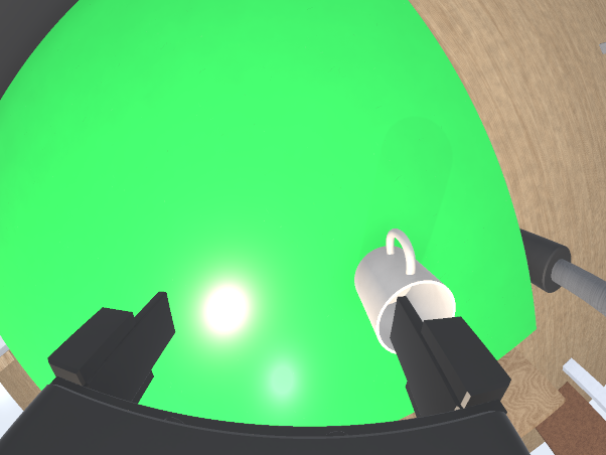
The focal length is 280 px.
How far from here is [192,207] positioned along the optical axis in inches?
13.40

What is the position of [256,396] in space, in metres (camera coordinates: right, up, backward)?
(-0.077, -0.283, -0.414)

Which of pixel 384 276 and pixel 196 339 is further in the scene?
pixel 196 339

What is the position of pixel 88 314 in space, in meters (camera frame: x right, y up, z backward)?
(-0.372, -0.151, -0.376)

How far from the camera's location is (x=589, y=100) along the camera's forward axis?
114.5 centimetres

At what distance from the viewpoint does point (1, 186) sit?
1.042 ft

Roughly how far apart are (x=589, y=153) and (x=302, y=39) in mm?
2278

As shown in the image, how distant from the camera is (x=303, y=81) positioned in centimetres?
30.9

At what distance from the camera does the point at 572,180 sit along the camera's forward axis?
50.38 inches

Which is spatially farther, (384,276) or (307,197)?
(307,197)

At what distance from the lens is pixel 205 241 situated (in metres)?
0.351

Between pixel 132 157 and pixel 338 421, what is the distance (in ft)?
1.799

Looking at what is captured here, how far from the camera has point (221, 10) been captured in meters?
0.282

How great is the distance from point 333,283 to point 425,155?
0.673ft

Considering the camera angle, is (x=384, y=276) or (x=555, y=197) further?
(x=555, y=197)

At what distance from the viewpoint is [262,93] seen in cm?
31.1

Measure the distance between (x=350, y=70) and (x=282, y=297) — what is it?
0.304m

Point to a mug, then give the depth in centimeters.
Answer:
(393,278), 27.2 centimeters
